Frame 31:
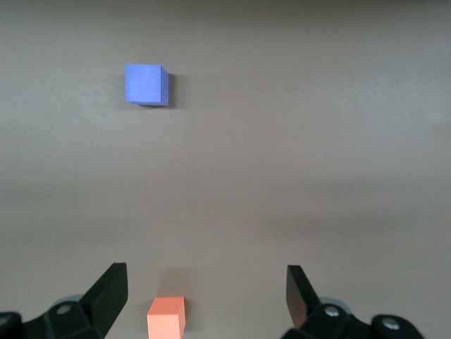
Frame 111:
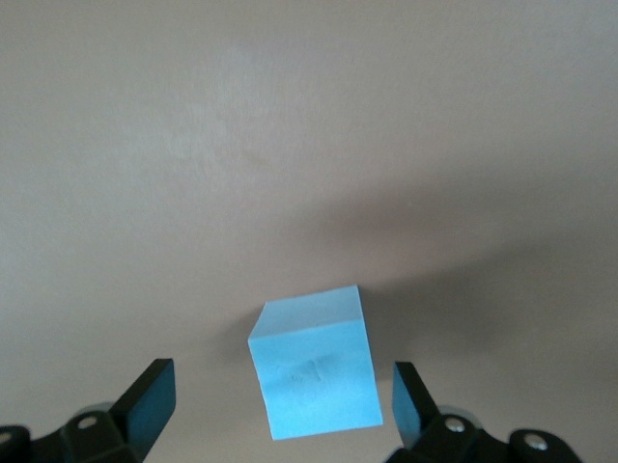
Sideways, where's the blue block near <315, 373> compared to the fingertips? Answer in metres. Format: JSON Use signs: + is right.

{"right_m": 0.013}

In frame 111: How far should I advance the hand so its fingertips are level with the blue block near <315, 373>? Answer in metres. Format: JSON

{"estimate_m": 0.015}

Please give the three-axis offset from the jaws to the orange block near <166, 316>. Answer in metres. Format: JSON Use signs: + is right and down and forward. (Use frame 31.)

{"right_m": -0.103, "down_m": 0.261, "forward_m": 0.331}

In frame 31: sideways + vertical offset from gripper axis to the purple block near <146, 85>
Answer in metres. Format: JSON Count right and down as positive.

{"right_m": -0.119, "down_m": -0.166}

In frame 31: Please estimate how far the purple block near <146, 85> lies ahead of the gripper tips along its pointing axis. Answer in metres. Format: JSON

{"estimate_m": 0.306}

